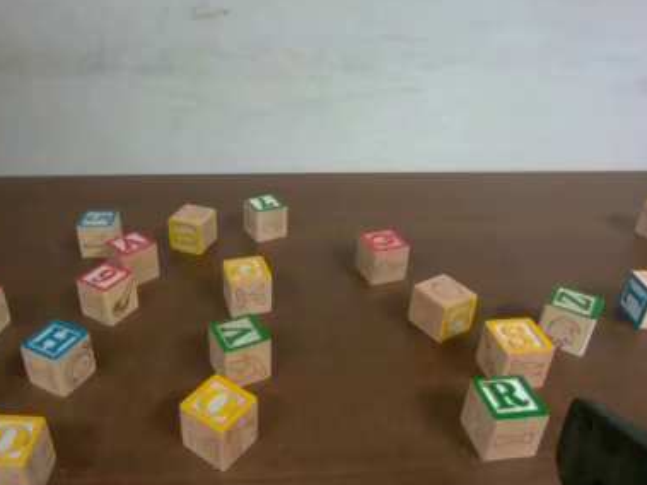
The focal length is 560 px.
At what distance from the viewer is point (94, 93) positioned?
21.99 inches

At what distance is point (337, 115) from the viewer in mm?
604

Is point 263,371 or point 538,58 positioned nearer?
point 263,371

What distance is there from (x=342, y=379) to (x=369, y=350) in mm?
35

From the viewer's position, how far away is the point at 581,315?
37.7 cm

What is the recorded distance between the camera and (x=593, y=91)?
626 mm

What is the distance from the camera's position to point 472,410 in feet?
1.033

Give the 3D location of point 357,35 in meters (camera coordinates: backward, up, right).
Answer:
(-0.564, 0.207, 0.032)

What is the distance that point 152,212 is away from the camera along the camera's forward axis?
0.533 meters

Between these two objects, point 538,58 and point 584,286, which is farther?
point 538,58

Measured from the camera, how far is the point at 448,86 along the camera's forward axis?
23.74 inches

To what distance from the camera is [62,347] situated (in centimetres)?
31.1

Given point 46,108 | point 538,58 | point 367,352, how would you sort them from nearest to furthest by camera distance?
point 367,352 < point 46,108 < point 538,58

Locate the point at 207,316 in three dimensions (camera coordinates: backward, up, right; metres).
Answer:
(-0.396, -0.054, -0.085)

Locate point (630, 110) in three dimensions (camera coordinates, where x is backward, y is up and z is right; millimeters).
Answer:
(-644, 143, 329)

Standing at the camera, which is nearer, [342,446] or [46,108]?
[342,446]

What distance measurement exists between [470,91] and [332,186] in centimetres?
17.6

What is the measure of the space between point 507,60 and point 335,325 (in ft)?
1.192

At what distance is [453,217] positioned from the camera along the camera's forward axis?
0.555 m

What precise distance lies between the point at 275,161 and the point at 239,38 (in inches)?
5.42

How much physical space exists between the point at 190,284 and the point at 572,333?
272 mm

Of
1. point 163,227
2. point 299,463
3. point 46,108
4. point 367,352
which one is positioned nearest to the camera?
point 299,463

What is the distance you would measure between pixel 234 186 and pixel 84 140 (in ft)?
0.572
